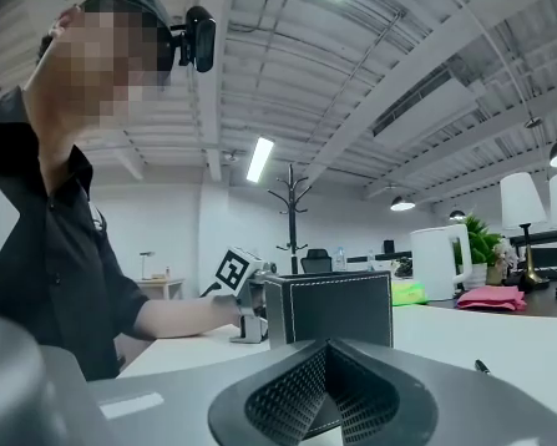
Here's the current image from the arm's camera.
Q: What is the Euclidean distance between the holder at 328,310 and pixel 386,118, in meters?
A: About 3.122 m.
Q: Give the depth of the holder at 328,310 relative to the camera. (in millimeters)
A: About 113 mm.
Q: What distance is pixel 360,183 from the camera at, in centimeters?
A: About 442.4 cm.
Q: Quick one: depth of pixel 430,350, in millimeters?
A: About 162 mm.
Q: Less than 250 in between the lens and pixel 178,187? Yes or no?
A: Yes.
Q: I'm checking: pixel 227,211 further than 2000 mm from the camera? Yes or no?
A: Yes.
